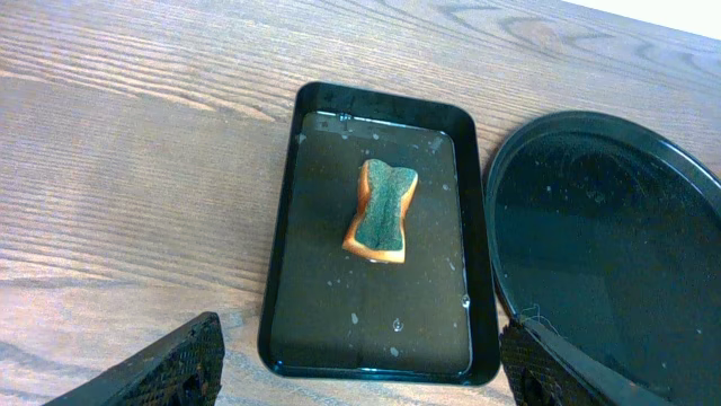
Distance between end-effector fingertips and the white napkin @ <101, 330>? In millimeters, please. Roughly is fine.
I can't tell, because I don't see any white napkin.

